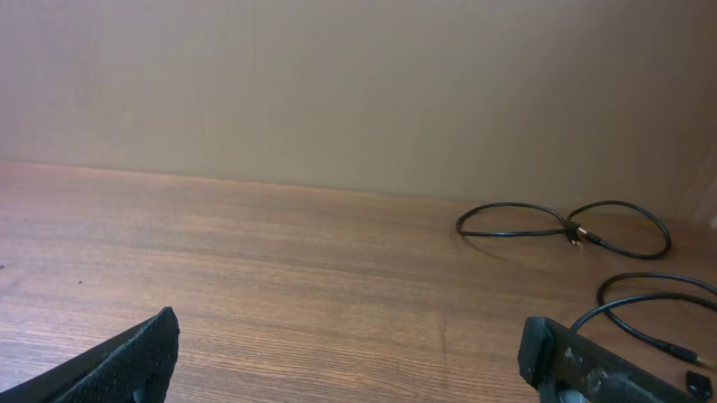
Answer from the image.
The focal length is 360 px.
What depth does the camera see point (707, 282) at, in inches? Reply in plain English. Point (707, 282) lies at roughly 17 in from the camera.
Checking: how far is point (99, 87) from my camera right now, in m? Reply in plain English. Looking through the camera, point (99, 87) is about 0.61 m away.
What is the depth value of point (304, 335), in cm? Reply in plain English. Point (304, 335) has a depth from the camera of 34 cm.
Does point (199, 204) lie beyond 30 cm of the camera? yes
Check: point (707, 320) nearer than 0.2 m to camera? no
